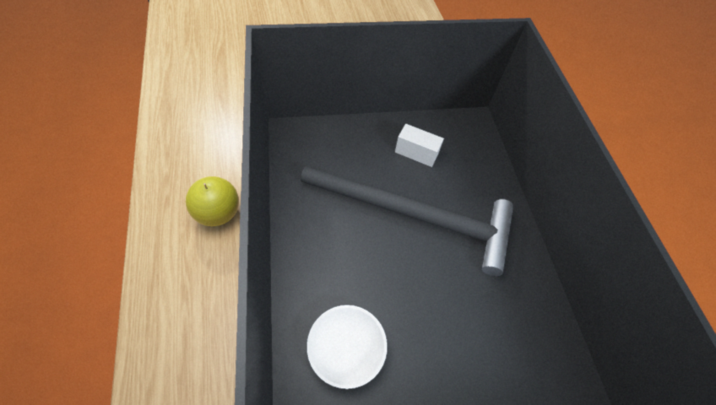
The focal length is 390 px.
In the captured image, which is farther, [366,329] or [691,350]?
[366,329]

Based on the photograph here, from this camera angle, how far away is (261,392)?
36.6cm

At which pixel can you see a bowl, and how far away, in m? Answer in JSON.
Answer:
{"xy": [346, 347], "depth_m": 0.470}

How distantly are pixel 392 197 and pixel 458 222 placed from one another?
0.320 feet

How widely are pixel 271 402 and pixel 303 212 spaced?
0.247 meters

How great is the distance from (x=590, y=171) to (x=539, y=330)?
205mm

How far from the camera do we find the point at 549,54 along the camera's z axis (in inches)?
20.70

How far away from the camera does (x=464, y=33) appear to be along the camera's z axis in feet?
1.860

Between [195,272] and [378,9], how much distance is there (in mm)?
656

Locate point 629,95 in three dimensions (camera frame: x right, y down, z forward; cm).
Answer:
(117.1, -46.1, 170.3)

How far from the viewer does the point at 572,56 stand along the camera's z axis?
1.825 metres

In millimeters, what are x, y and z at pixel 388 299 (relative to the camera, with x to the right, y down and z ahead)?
(40, 124, 508)

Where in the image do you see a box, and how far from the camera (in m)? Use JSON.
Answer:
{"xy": [419, 145], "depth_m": 0.599}

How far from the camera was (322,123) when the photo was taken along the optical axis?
2.167ft

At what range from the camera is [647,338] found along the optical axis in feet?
1.311

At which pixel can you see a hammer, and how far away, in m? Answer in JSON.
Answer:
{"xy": [427, 214], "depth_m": 0.552}

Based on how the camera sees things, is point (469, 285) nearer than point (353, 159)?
Yes

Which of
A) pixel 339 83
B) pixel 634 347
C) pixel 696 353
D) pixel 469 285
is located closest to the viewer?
pixel 696 353

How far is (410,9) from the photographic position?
853mm

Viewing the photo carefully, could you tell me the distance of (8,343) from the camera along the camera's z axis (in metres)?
1.041
